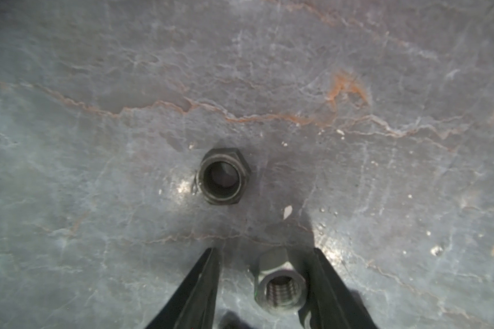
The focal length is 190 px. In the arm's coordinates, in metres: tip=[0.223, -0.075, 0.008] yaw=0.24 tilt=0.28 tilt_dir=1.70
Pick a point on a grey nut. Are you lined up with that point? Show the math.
Grey nut: pixel (223, 173)
Going straight down, the gripper lands at: (259, 262)
Offset right in the picture ~ -0.017 m
Offset up in the picture ~ 0.041 m
Picture right, in the arm's axes = (cos(yaw), sin(yaw)) = (cos(0.24), sin(0.24)) = (0.971, 0.238)
Picture up, in the arm's axes = (-sin(yaw), cos(yaw)) = (-0.238, 0.971)
Move = offset right * picture right + offset up * picture up = -0.017 * (0.971, 0.238) + 0.041 * (-0.238, 0.971) = (-0.026, 0.036) m
Goal = tip + move = (0.223, -0.075) + (-0.026, 0.036) = (0.197, -0.039) m
Distance to move = sqrt((-0.026)**2 + 0.036**2) = 0.044 m
Lined up (within 0.02 m)? 0.044 >= 0.02, so no
